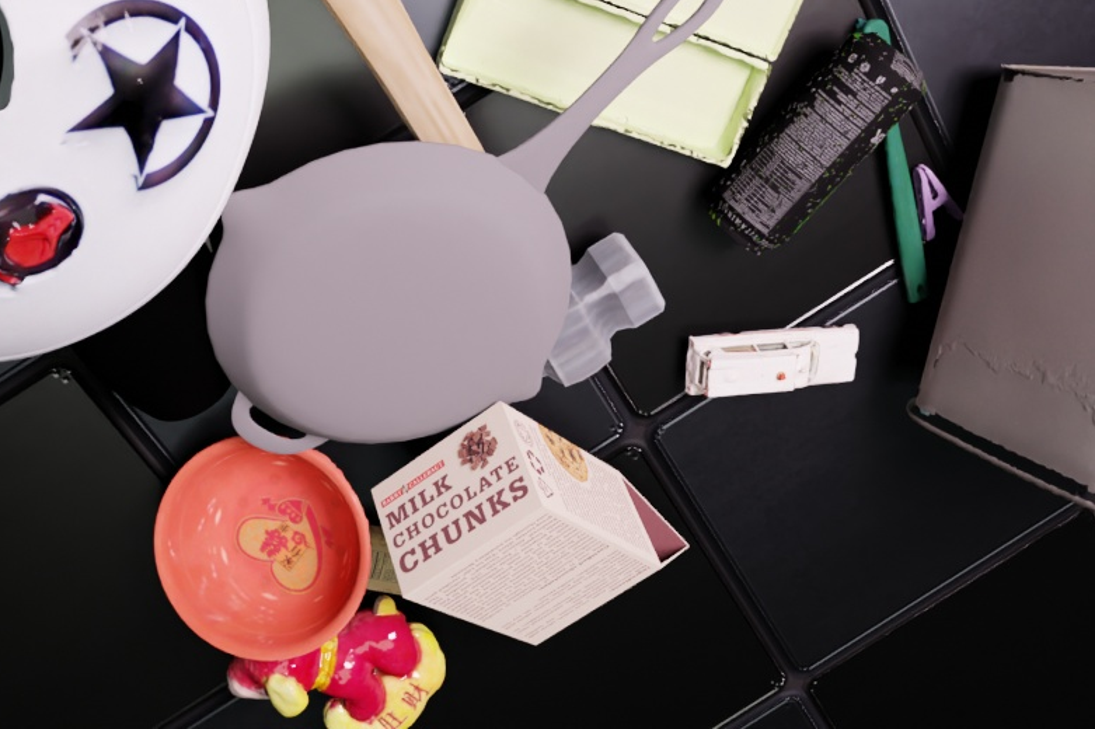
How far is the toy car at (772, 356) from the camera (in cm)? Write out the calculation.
Edge pixels: (685, 368), (856, 354)
Physical size: about 10.7 cm
Size in the image = sqrt((856 - 685)^2 + (368 - 354)^2) = 172 px
Focal length: about 1290 px
Distance from the camera = focal length * physical size / size in the image = 1290 * 10.7 / 172 = 80.2 cm
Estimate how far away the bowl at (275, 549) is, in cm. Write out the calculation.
Edge pixels: (242, 438), (242, 658)
Physical size: about 12.9 cm
Size in the image = 658 - 438 = 220 px
Distance from the camera = focal length * physical size / size in the image = 1290 * 12.9 / 220 = 75.6 cm
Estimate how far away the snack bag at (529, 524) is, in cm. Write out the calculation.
Edge pixels: (411, 601), (610, 464)
Physical size: about 14.4 cm
Size in the image = sqrt((610 - 411)^2 + (601 - 464)^2) = 242 px
Distance from the camera = focal length * physical size / size in the image = 1290 * 14.4 / 242 = 76.8 cm
